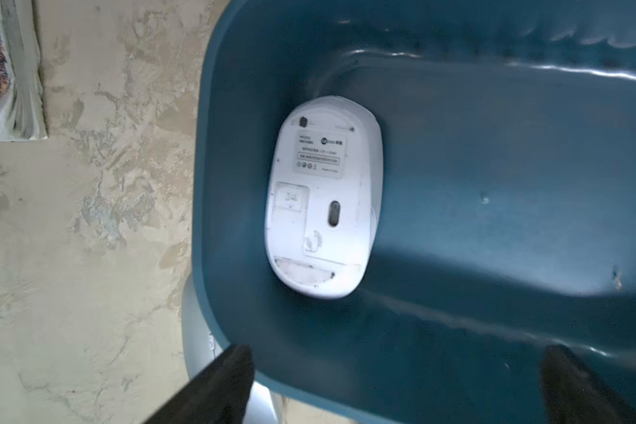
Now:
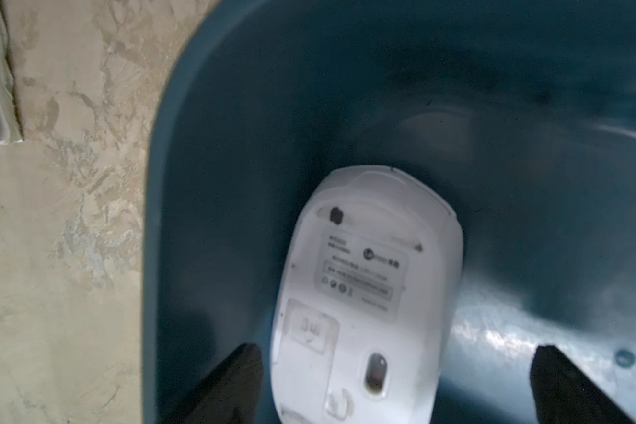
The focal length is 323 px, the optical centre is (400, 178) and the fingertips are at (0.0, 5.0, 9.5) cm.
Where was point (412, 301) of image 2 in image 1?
[351, 162]
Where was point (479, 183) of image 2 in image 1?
[391, 106]
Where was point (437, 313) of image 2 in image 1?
[367, 166]
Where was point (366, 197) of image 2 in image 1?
[319, 107]
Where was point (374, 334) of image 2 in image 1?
[331, 188]
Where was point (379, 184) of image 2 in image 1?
[327, 101]
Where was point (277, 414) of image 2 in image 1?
[272, 266]
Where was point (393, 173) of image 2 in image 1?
[335, 97]
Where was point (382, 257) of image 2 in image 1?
[332, 141]
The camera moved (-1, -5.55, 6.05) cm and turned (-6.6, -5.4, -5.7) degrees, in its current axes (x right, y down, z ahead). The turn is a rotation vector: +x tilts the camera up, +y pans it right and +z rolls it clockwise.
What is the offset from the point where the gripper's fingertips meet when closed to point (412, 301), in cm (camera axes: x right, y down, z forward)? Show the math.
Same point in image 1: (351, 162)
Lens distortion: small
Without the rotation = (351, 162) rotated by (6.6, 5.4, 5.7) degrees = (385, 121)
Shift in y = 121 − 301 = -180 px
Pixels from centre = 121 − 178 = -57 px
Depth = (focal length × move down − pixels from centre × move ahead) / shift = (323 × (-5.55) − (-57) × 6.05) / (-180) = (-1792.65 − (-344.85)) / (-180) = -1447.8 / (-180) = 8.0 cm
Right of the camera = (x − centre x) × depth / focal length = (412 − 400) × 8.0 / 323 = 0.3 cm
Down from the camera = (y − centre y) × depth / focal length = (301 − 178) × 8.0 / 323 = 3.0 cm
Offset = (right, down, depth) − fingertips = (0.3, 3.0, 8.0) − (0.0, 5.0, 9.5) = (0.3, -2.0, -1.5) cm
Between the fingers? no
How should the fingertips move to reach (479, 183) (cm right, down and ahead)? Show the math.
Same point in image 1: (391, 106)
Lens distortion: small
Without the rotation = (391, 106) rotated by (6.6, 5.4, 5.7) degrees = (431, 66)
Shift in y = 66 − 183 = -117 px
Pixels from centre = 66 − 178 = -112 px
Depth = (focal length × move down − pixels from centre × move ahead) / shift = (323 × (-5.55) − (-112) × 6.05) / (-117) = (-1792.65 − (-677.6)) / (-117) = -1115.05 / (-117) = 9.5 cm
Right of the camera = (x − centre x) × depth / focal length = (479 − 400) × 9.5 / 323 = 2.3 cm
Down from the camera = (y − centre y) × depth / focal length = (183 − 178) × 9.5 / 323 = 0.1 cm
Offset = (right, down, depth) − fingertips = (2.3, 0.1, 9.5) − (0.0, 5.0, 9.5) = (2.3, -4.9, 0.0) cm
Between the fingers? no
